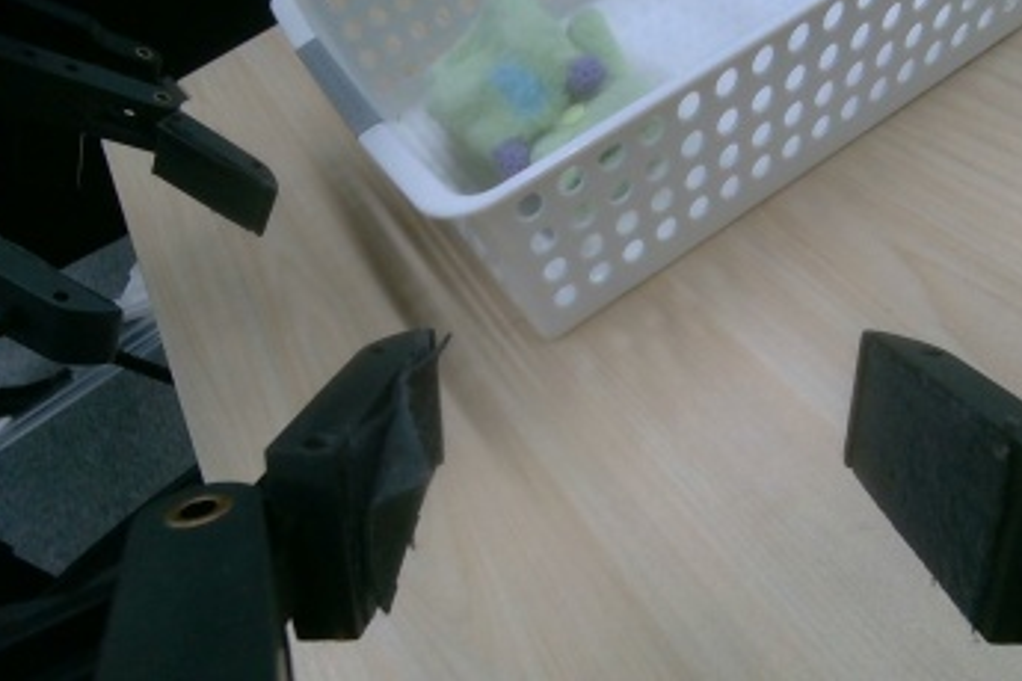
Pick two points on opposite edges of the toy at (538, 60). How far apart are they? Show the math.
Actual span ~ 8.7 cm
Edges: (440, 122), (603, 20)
Apparent span = sqrt((603 - 440)**2 + (122 - 20)**2) = 192 px
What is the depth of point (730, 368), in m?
0.224
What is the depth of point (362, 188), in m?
0.330
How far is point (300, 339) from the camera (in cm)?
28.0
